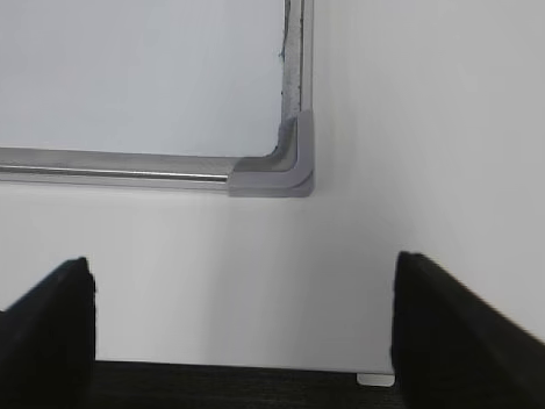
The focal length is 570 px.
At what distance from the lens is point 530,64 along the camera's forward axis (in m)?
0.341

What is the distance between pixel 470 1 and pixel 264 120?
0.152 m

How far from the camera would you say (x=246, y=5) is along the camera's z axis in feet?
1.120

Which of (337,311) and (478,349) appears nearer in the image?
(478,349)

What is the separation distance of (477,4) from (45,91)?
0.874ft

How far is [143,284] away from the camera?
0.987 ft

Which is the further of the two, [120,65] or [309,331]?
[120,65]

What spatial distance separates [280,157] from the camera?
1.008ft

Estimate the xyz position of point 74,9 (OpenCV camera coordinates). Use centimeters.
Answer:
(-12.3, -12.1, 34.6)

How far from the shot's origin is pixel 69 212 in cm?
31.2

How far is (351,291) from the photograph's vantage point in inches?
11.86

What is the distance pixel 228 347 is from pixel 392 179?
0.127 m

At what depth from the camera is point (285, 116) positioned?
0.318 metres

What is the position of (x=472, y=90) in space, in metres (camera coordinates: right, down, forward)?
(0.116, -0.067, 0.336)

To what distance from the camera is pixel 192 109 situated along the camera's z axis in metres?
0.323

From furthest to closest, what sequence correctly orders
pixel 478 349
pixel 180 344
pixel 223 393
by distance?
pixel 223 393 → pixel 180 344 → pixel 478 349

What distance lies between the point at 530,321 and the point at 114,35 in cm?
28.1

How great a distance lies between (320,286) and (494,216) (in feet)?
0.333

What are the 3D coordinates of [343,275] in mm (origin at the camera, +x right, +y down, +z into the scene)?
(37, 37, 303)

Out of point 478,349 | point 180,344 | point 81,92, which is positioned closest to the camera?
point 478,349

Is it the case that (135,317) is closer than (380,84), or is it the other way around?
(135,317)

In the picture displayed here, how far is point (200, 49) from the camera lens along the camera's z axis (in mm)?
335

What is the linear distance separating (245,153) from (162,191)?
51 millimetres
